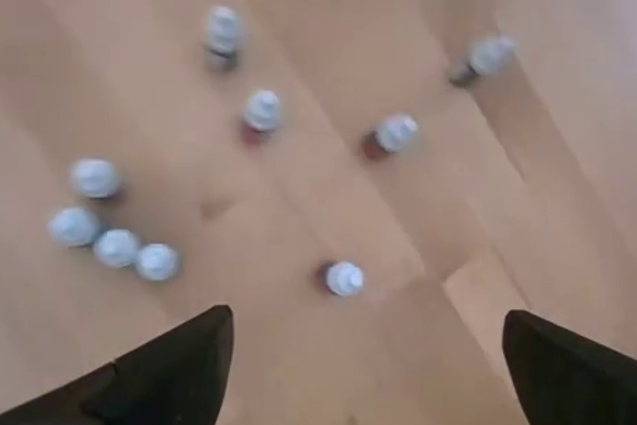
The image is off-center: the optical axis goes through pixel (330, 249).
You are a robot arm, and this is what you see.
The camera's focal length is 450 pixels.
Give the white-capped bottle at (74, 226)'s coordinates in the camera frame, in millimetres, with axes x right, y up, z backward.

(-110, 8, -195)

